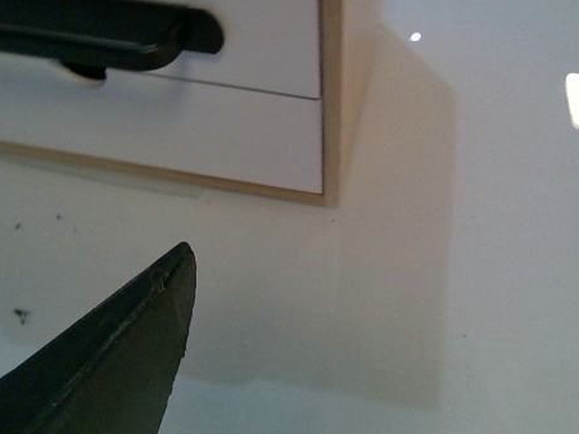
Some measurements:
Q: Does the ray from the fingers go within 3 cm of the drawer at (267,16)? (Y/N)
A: N.
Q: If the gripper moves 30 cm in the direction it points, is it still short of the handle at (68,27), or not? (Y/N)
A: N.
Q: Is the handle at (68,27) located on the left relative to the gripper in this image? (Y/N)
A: Y.
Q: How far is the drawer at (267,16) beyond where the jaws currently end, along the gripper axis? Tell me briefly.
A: The gripper's remaining advance to be level with the drawer at (267,16) is 7.6 in.
